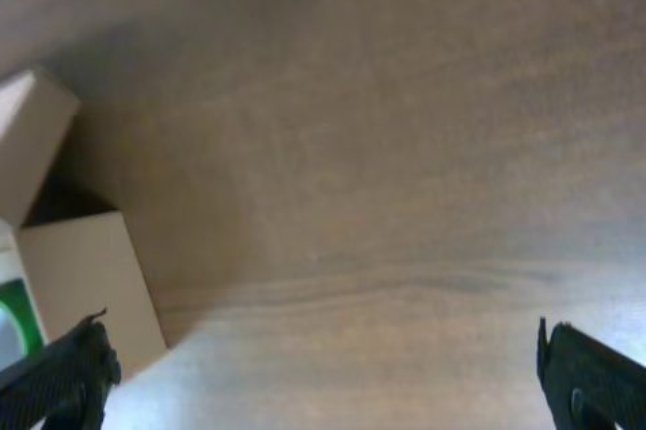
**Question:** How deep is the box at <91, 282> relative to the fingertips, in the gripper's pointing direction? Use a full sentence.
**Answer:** Along where the gripper points, the separation between its tips and the box at <91, 282> is 199 millimetres.

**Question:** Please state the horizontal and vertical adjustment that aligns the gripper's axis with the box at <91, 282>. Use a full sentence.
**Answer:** In the gripper's frame, pointing the fingers straight at the box at <91, 282> calls for a shift of 183 millimetres to the left and 136 millimetres down.

